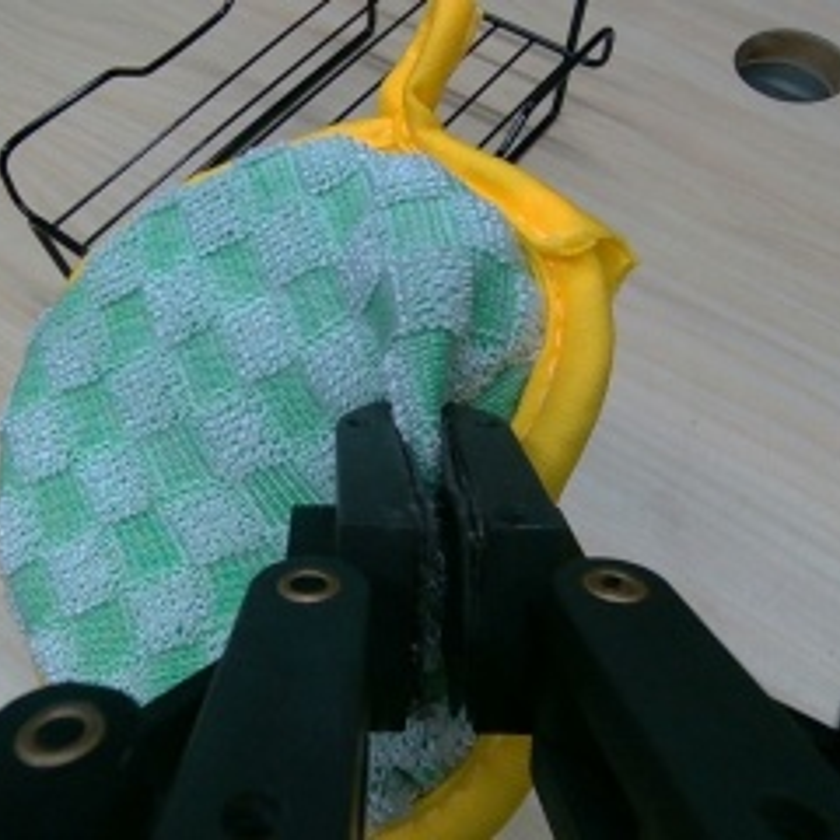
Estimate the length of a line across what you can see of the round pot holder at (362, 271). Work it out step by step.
Actual size ≈ 12.5 cm
Edge pixels: (1, 563), (564, 204)
Apparent size = √((564 − 1)² + (563 − 204)²) = 668 px
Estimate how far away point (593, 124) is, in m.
0.336
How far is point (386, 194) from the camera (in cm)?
12.2
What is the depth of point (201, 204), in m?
0.145
